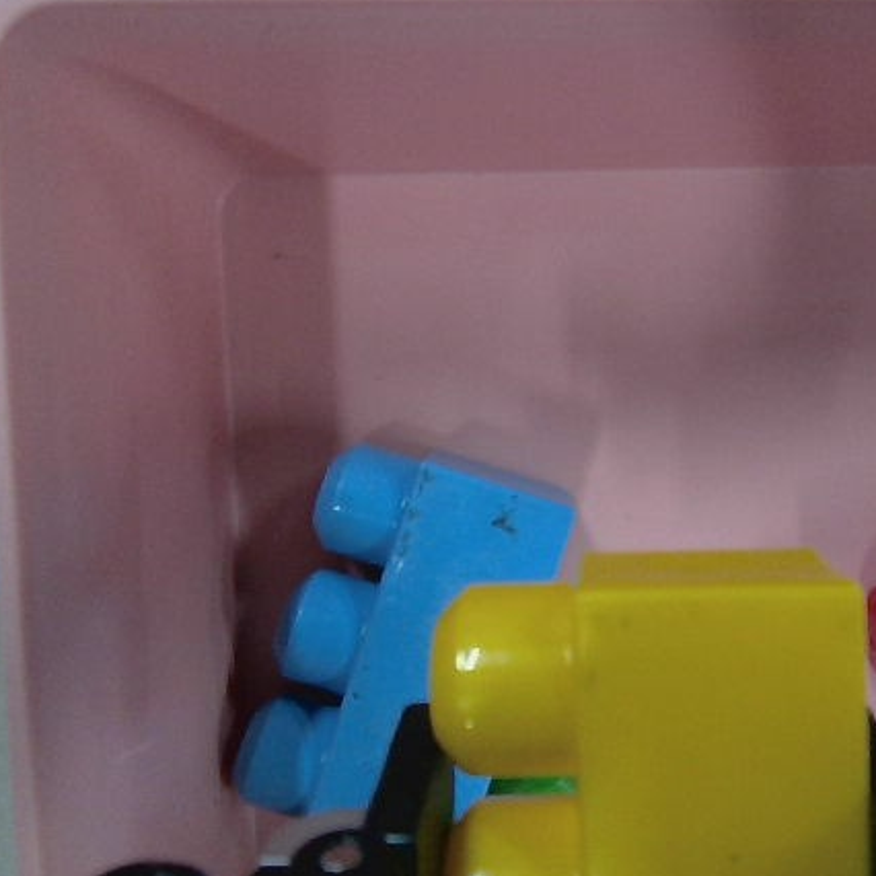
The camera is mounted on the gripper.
closer to TCP (the light-blue block at 447,521/the yellow block at 694,683)	yellow block
the box at 840,264 lateral position vs fingertips (cm)	5.7 right
the box at 840,264 depth from viewpoint (cm)	24.7
